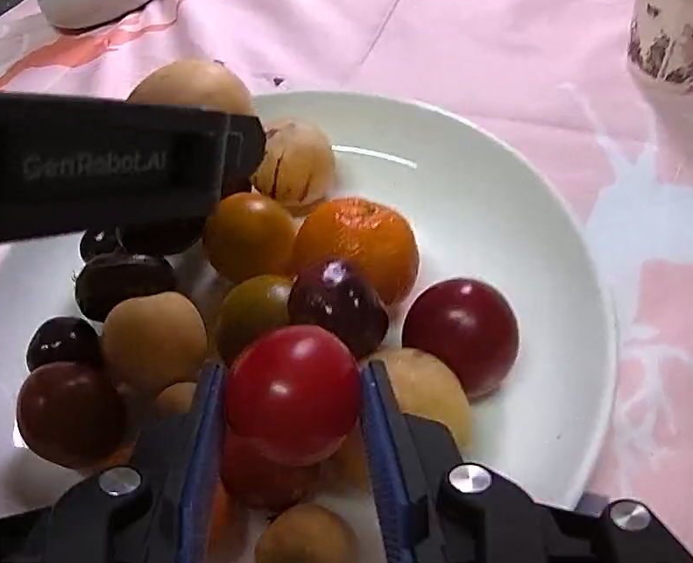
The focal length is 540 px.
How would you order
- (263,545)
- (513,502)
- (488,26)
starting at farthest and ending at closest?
(488,26) → (263,545) → (513,502)

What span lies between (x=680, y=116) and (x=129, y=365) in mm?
332

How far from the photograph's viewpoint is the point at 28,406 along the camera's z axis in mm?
159

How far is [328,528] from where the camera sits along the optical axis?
146 mm

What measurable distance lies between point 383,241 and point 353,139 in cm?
9.0

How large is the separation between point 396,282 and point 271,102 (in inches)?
5.13

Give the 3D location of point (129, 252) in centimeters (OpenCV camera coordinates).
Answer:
(-8.5, -1.1, 20.0)

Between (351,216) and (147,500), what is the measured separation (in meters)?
0.135

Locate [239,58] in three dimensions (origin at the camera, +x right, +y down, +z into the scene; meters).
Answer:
(-0.074, -0.157, 0.351)

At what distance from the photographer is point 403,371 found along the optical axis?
0.152 m

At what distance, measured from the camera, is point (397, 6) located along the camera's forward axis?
383mm

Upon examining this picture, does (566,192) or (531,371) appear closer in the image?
(531,371)

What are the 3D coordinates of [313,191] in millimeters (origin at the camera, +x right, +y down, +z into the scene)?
(-14, -39, 231)

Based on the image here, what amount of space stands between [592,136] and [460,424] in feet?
0.678

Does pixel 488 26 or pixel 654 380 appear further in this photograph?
pixel 488 26

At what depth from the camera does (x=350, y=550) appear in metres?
0.151

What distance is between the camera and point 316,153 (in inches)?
9.03

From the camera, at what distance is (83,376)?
6.58 inches

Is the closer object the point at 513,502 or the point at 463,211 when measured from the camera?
the point at 513,502

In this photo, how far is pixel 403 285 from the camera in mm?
192

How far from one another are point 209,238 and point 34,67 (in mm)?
338

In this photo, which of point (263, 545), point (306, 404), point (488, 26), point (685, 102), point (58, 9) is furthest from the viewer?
point (58, 9)

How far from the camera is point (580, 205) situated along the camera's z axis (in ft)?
0.813
